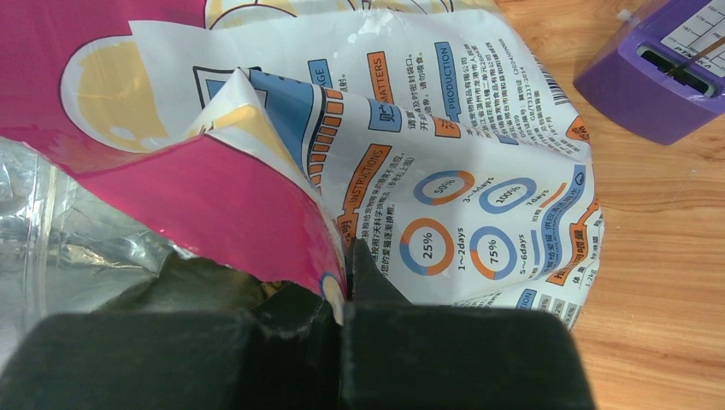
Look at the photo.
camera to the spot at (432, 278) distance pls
around 17.1 cm
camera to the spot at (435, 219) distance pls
around 17.3 cm
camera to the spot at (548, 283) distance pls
around 19.3 cm
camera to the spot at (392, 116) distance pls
around 14.9 cm
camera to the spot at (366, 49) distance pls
around 17.8 cm
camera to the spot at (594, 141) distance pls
around 31.5 cm
